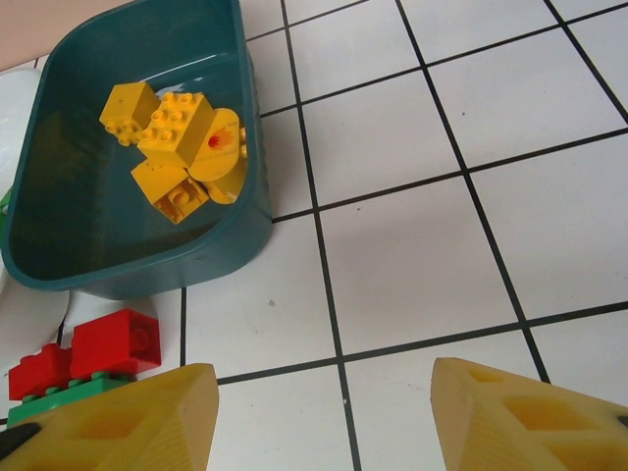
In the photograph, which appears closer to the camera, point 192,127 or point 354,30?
point 192,127

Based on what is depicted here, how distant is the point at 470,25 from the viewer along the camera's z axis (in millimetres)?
299

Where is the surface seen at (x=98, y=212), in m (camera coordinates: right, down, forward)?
(-0.168, -0.021, 0.300)

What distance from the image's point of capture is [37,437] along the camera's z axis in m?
0.06

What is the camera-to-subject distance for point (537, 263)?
0.21m

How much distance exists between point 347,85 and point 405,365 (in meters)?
0.21

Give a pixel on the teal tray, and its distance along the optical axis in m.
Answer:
(148, 266), 0.198 m

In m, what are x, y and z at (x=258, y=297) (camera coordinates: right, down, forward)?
(-0.035, 0.037, 0.248)

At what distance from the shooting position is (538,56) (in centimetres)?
27.0

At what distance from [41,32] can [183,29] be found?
22.2 centimetres

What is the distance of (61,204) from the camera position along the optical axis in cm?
27.2

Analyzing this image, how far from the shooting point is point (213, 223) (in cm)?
27.7

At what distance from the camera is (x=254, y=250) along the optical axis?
0.801 ft

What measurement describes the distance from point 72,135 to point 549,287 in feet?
1.14

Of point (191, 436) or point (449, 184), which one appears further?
point (449, 184)

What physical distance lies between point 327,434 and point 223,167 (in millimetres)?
173

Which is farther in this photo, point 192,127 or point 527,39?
point 527,39

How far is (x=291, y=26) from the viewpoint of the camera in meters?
0.35
